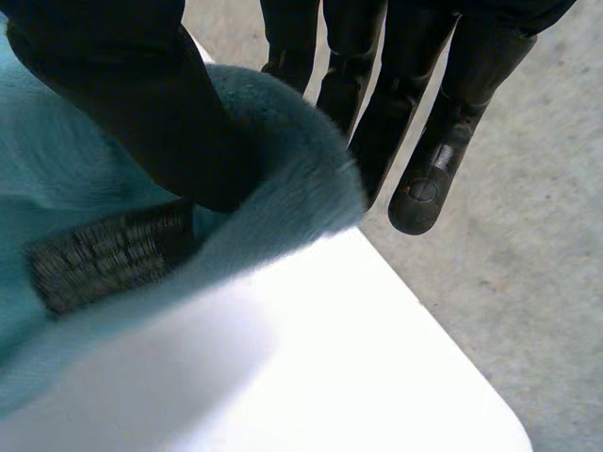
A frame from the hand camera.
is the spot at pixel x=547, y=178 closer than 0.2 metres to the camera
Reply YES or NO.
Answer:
NO.
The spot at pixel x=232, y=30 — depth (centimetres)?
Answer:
75.0
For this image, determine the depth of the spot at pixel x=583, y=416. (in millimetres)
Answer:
582
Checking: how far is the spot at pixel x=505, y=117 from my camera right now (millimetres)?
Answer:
558
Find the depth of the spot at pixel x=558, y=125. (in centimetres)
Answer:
53.0
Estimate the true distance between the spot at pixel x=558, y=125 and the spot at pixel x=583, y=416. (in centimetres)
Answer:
45.6
